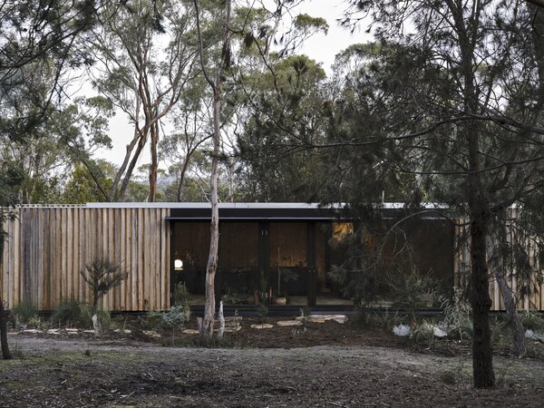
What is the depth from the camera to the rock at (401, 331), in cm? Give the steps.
Opposite edges: (392, 330), (411, 330)
True size parallel to the image plane ≈ 29.8 cm
Size in pixels = 411 - 392 = 19 px
Focal length ≈ 690 px
Depth = focal length · true size / size in pixels = 690 · 29.8 / 19 = 1082.2 cm
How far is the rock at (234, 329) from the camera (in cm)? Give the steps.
Opposite edges: (224, 328), (241, 328)
True size parallel to the image plane ≈ 28.3 cm
Size in pixels = 241 - 224 = 17 px
Depth = focal length · true size / size in pixels = 690 · 28.3 / 17 = 1148.6 cm
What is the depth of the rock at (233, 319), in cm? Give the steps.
Opposite edges: (224, 319), (242, 319)
True size parallel to the image plane ≈ 31.8 cm
Size in pixels = 242 - 224 = 18 px
Depth = focal length · true size / size in pixels = 690 · 31.8 / 18 = 1219.0 cm
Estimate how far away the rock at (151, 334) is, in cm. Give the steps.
Opposite edges: (142, 331), (161, 336)
True size parallel to the image plane ≈ 31.1 cm
Size in pixels = √((161 - 142)² + (336 - 331)²) = 20 px
Depth = focal length · true size / size in pixels = 690 · 31.1 / 20 = 1073.0 cm
